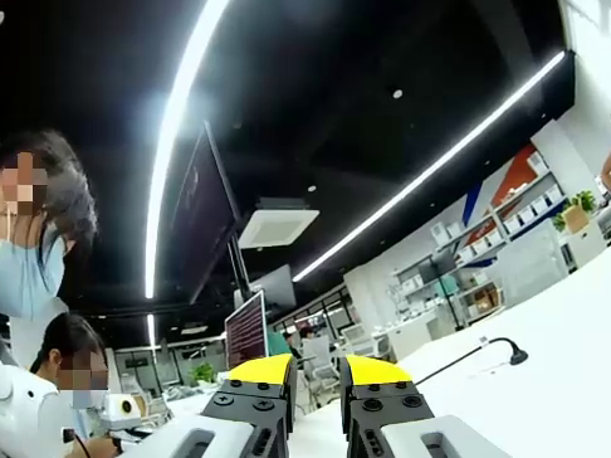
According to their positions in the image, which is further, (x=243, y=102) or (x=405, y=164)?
(x=405, y=164)

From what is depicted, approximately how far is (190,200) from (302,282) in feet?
14.571

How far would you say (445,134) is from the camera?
2942 mm

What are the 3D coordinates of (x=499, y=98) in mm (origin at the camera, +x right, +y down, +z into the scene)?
(2551, -1770, 2496)

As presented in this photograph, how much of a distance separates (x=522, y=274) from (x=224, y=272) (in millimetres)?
4095

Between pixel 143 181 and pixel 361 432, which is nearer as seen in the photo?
pixel 361 432

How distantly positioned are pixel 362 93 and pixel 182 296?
180.93 inches

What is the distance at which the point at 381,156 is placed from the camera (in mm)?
3044

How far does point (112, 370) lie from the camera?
12.605ft

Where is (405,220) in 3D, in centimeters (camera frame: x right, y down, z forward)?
(191.8, -16.4, 483.9)

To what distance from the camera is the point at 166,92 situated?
163.5 centimetres

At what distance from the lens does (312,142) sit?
2565 millimetres

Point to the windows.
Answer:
[336,313]

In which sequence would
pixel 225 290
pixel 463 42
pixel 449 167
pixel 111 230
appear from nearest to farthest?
1. pixel 463 42
2. pixel 111 230
3. pixel 449 167
4. pixel 225 290

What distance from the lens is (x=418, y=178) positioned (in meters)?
3.435

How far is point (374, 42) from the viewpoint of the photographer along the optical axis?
171.0 cm

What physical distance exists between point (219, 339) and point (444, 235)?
491.5 cm

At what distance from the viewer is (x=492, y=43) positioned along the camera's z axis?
1.769m
